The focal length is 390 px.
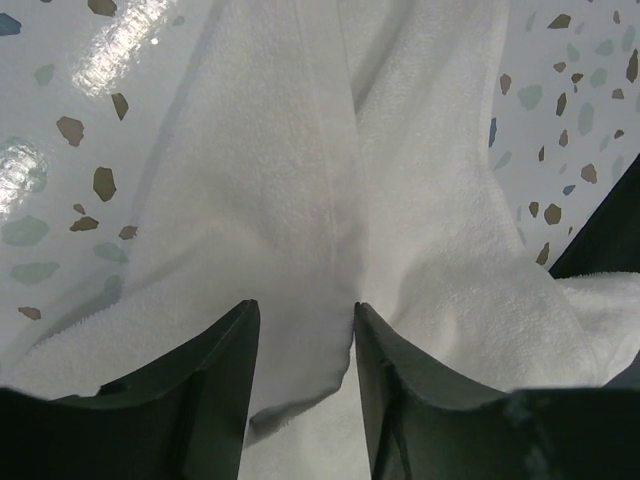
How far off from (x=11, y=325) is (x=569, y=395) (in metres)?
0.200

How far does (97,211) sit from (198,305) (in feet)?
0.188

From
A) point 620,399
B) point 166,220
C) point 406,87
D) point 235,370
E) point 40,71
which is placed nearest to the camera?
point 620,399

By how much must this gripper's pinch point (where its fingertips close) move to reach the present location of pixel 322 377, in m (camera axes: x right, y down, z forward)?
(0.006, 0.033, 0.018)

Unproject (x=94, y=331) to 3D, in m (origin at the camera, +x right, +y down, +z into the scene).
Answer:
(-0.090, 0.034, 0.150)

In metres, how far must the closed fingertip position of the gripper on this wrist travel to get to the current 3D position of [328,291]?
0.027

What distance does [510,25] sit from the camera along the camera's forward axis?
214 mm

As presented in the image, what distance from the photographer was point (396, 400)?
0.198ft

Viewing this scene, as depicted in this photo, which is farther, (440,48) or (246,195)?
(440,48)

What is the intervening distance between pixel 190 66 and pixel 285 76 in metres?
0.040

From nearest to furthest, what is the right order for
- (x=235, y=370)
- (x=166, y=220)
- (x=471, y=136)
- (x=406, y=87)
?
(x=235, y=370) < (x=166, y=220) < (x=406, y=87) < (x=471, y=136)

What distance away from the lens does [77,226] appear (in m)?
0.160

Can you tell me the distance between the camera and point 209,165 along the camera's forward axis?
0.168 m

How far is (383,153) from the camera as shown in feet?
0.676

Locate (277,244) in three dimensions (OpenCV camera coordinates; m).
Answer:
(-0.022, 0.001, 0.176)

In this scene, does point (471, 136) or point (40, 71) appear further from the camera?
point (471, 136)

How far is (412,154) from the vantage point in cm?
21.3

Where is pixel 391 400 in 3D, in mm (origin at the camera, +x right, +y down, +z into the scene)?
(10, 25, 62)

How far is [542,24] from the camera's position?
8.78 inches

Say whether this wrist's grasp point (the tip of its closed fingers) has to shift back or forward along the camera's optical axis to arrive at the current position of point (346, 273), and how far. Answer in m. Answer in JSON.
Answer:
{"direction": "forward", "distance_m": 0.025}

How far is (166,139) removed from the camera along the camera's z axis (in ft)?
0.537

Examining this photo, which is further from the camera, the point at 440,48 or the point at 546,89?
the point at 546,89

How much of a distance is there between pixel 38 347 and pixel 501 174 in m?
0.256

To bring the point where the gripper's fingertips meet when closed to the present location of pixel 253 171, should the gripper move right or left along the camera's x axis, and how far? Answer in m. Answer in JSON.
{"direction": "left", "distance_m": 0.023}

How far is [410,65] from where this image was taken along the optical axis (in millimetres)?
197

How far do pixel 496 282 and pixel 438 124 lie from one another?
0.091 metres

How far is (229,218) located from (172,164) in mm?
33
